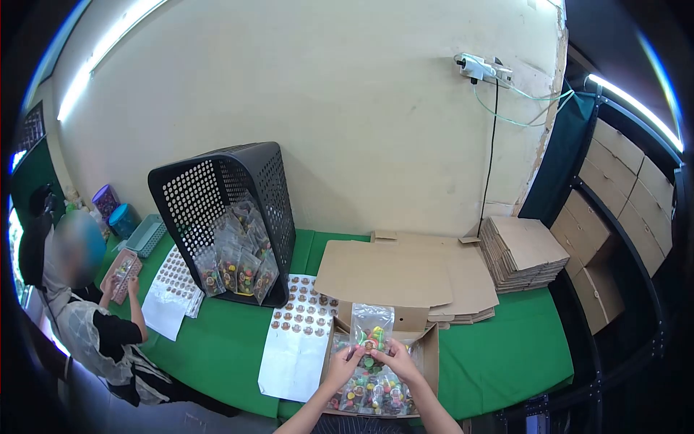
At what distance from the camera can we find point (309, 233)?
102.6 cm

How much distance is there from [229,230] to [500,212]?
1.213m

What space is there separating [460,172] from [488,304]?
519 mm

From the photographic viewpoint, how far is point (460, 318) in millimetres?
674

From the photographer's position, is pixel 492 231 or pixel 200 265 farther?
pixel 492 231

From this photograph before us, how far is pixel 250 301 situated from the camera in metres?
0.740

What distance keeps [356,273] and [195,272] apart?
0.649 m

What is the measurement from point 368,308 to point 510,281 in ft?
2.198

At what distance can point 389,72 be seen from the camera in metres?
0.615

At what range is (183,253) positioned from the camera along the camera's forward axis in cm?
66.4

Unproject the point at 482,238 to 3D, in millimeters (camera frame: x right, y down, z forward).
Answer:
(632, 89, 927)

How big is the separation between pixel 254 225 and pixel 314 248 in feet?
0.920

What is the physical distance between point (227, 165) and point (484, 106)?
1006mm

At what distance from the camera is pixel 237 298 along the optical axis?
29.29 inches

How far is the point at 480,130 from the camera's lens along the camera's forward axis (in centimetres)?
65.6

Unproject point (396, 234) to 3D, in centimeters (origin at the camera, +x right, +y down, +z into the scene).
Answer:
(20.6, 6.4, 99.0)

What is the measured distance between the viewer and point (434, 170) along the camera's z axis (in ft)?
2.596

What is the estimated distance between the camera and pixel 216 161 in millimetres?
796

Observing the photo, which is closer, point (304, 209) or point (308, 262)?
point (308, 262)

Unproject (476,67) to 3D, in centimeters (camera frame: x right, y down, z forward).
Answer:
(37.0, -44.9, 45.9)
